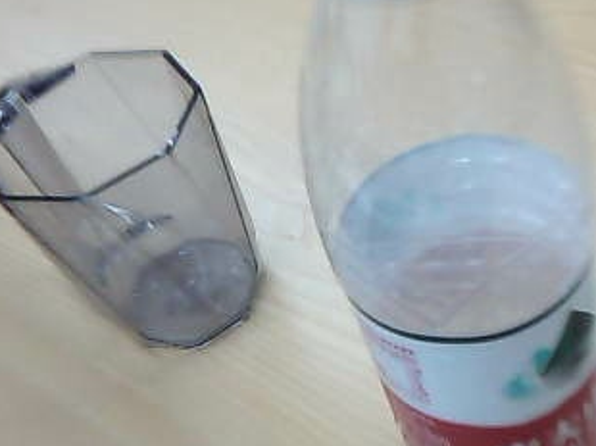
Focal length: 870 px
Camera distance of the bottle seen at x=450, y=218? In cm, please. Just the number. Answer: 16.8
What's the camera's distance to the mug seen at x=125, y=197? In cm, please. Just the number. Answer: 30.0
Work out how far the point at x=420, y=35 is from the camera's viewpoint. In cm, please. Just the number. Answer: 15.6
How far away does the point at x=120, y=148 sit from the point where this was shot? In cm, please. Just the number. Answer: 35.6
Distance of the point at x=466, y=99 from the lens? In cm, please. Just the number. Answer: 16.0
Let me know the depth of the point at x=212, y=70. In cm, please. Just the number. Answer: 50.7
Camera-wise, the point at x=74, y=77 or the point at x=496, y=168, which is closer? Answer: point at x=496, y=168
